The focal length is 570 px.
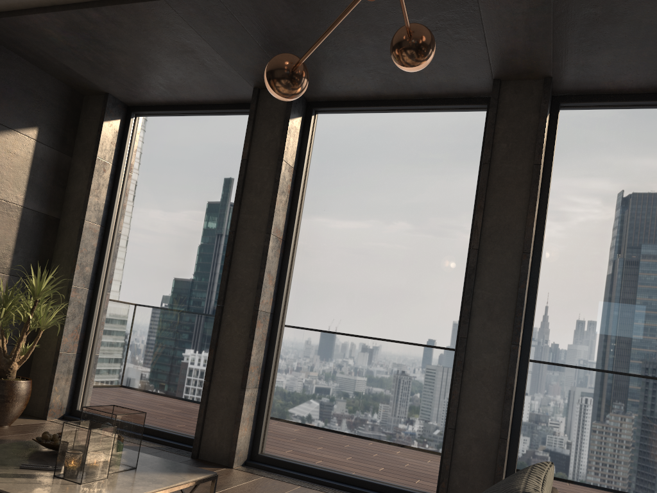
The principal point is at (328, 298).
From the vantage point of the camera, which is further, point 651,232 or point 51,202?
point 51,202

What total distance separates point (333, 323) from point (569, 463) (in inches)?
75.4

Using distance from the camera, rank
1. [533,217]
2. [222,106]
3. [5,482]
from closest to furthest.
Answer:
1. [5,482]
2. [533,217]
3. [222,106]

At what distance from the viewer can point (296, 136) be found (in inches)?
182

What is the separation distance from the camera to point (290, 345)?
4540mm

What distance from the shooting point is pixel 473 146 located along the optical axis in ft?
13.8

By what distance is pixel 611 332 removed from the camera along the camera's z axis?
12.2ft

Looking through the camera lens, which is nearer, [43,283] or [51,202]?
[43,283]

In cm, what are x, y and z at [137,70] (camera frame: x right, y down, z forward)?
(-157, -187, 466)

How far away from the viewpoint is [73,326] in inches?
202

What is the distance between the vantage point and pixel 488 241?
382 centimetres

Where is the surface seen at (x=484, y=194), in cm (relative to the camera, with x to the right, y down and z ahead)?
(106, -71, 384)

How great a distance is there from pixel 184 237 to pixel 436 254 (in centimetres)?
227

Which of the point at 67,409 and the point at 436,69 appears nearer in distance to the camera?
the point at 436,69

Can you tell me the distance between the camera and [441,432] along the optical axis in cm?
402

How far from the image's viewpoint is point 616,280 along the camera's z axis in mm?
3746

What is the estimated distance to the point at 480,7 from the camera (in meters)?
3.17

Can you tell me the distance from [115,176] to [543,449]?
4.39 meters

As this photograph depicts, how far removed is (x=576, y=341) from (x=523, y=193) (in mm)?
1046

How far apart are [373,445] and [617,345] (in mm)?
1810

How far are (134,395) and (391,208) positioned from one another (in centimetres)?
278

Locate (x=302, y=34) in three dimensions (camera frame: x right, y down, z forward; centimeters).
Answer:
(-17, -174, 373)

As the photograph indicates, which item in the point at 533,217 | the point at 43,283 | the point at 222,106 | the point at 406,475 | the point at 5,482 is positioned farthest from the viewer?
the point at 222,106
